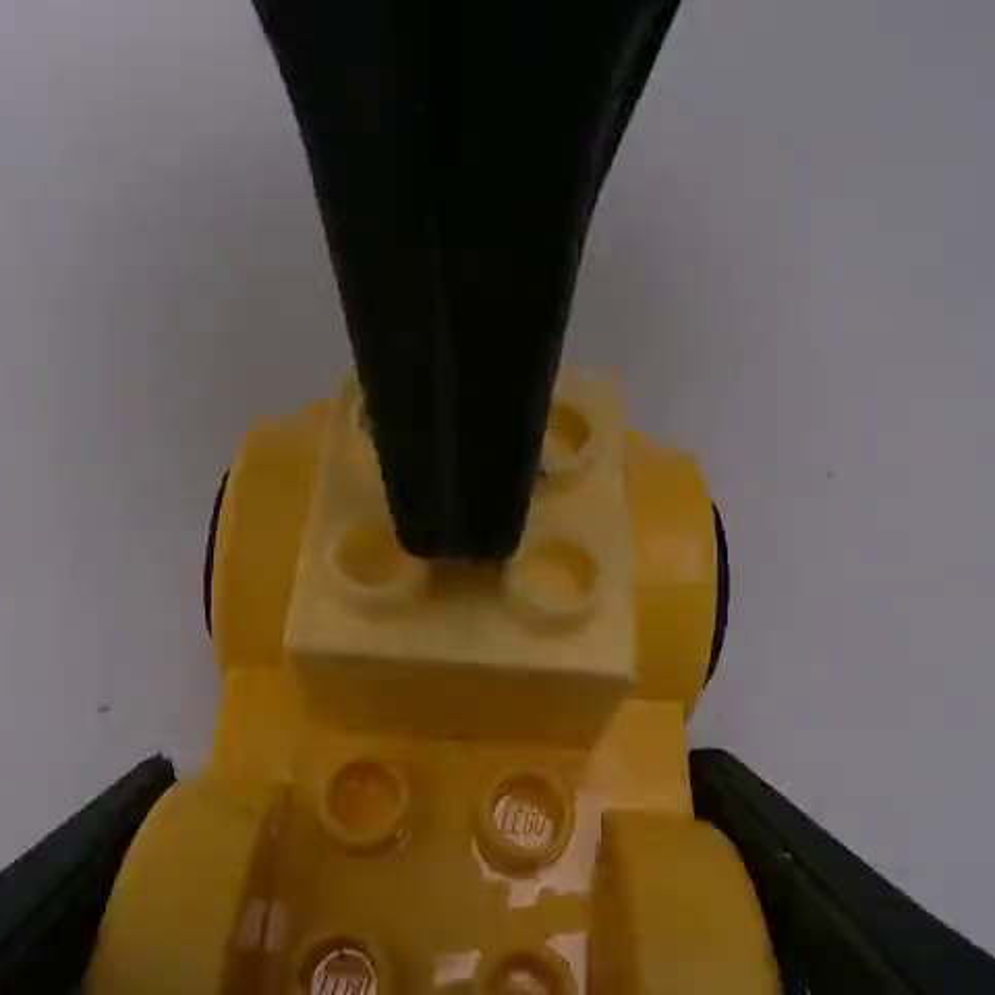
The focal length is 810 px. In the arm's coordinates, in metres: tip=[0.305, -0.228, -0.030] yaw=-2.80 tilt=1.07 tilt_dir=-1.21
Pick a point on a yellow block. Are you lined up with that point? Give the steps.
Yellow block: pixel (434, 904)
Spot straight below the gripper: (434, 799)
Gap right in the picture ≈ 0.001 m
Gap up in the picture ≈ -0.013 m
Picture right, in the arm's axes = (cos(yaw), sin(yaw)) = (cos(-2.80), sin(-2.80)) = (-0.942, -0.335)
Picture up, in the arm's axes = (-sin(yaw), cos(yaw)) = (0.335, -0.942)
Move = gap right · picture right + gap up · picture up = 0.001 · (-0.942, -0.335) + (-0.013) · (0.335, -0.942) = (-0.005, 0.012) m
Target = tip + move = (0.305, -0.228) + (-0.005, 0.012) = (0.300, -0.216) m
Length of the move = √((-0.005)² + 0.012²) = 0.013 m
Lined up (within 0.02 m)? 0.013 < 0.02, so yes
